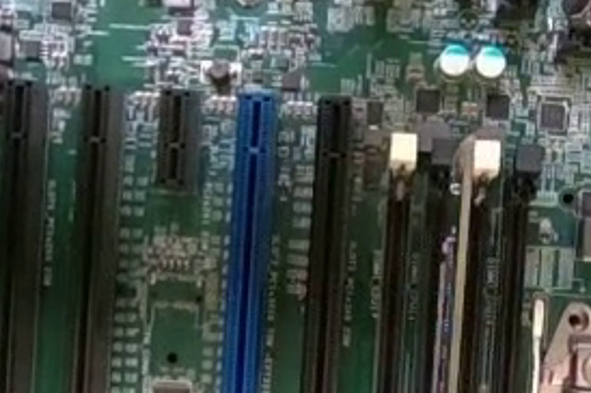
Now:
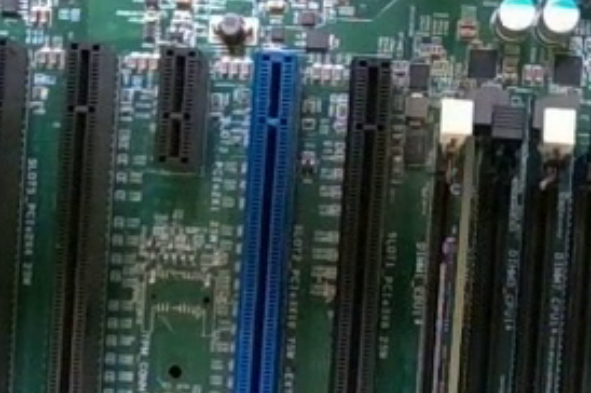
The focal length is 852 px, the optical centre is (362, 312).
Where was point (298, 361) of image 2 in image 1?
[276, 348]
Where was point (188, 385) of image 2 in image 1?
[183, 369]
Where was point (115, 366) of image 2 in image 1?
[122, 353]
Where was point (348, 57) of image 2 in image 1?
[316, 95]
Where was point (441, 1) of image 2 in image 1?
[392, 49]
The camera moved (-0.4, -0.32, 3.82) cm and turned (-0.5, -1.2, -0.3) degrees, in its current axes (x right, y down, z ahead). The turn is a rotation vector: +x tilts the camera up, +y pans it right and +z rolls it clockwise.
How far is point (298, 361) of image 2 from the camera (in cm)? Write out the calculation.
Match in image 1: (276, 348)
Lens distortion: small
With the camera's turn undone = (276, 348) rotated by (0.5, 1.2, 0.3) degrees = (294, 340)
Parallax in y = 340 - 361 = -21 px
Pixels from centre = 340 - 312 = 28 px
Depth = (focal length × move down - pixels from centre × move ahead) / parallax = (852 × (-0.32) - 28 × 3.82) / (-21) = (-272.64 - 106.96) / (-21) = -379.6 / (-21) = 18.1 cm
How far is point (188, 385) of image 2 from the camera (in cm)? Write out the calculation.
Match in image 1: (183, 369)
Lens distortion: small
With the camera's turn undone = (183, 369) rotated by (0.5, 1.2, 0.3) degrees = (201, 360)
Parallax in y = 360 - 385 = -25 px
Pixels from centre = 360 - 312 = 48 px
Depth = (focal length × move down - pixels from centre × move ahead) / parallax = (852 × (-0.32) - 48 × 3.82) / (-25) = (-272.64 - 183.36) / (-25) = -456 / (-25) = 18.2 cm
